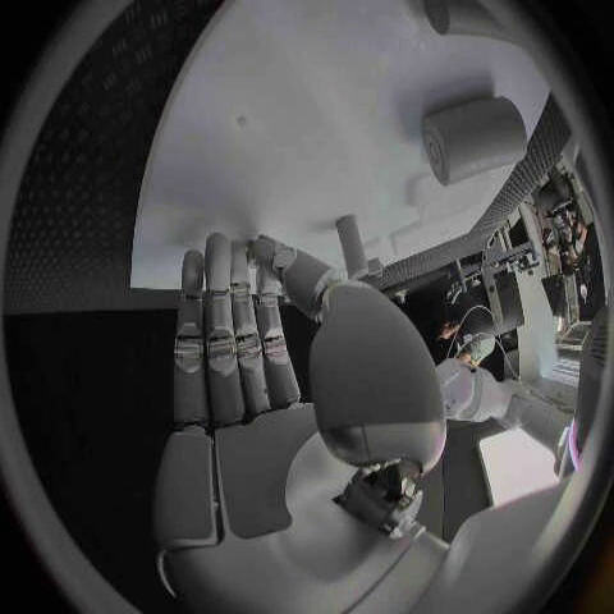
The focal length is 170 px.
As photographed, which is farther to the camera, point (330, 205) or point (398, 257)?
point (398, 257)

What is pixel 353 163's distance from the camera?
3.43 inches

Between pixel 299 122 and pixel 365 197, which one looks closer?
pixel 299 122

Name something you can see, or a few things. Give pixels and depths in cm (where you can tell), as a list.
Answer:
- grey cylinder (473,140)
- small peg (348,244): 12.2 cm
- board (296,115): 5.6 cm

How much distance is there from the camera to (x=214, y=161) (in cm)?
6.2

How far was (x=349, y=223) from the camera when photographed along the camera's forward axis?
123 millimetres

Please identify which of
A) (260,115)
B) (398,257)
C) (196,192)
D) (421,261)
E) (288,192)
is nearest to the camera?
(260,115)

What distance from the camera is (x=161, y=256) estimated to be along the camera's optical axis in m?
0.11

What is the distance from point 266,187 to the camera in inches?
3.47

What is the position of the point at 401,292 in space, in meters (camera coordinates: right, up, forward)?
(0.971, 0.104, 1.525)

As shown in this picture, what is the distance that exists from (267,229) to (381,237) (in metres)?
0.14

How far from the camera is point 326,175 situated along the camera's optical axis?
93mm

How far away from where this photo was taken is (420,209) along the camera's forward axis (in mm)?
145

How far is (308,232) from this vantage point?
5.79 inches

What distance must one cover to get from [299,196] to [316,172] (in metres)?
0.02

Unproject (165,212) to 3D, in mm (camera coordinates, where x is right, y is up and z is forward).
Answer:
(-78, 42, 74)

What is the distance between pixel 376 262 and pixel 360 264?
151mm

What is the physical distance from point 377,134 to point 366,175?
2.9 cm
